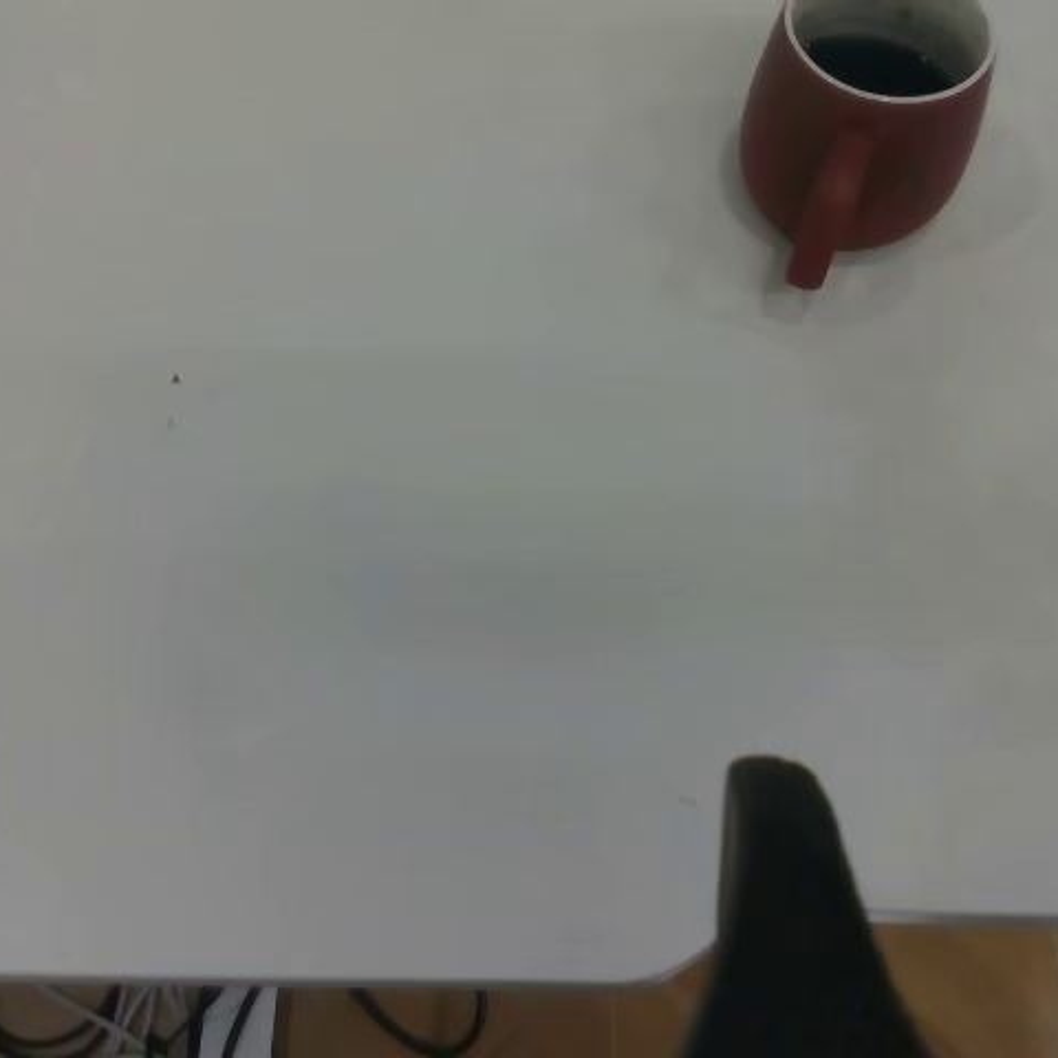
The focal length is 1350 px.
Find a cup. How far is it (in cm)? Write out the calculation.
Location: (856, 142)
Edges: (741, 144), (973, 144)
Size in pixels = 973 - 741 = 232 px
Physical size ≈ 9.4 cm
Distance = focal length × physical size / size in pixels = 1350 × 9.4 / 232 = 54.7 cm
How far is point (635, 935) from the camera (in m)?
0.465
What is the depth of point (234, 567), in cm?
52.6
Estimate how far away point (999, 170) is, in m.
0.606
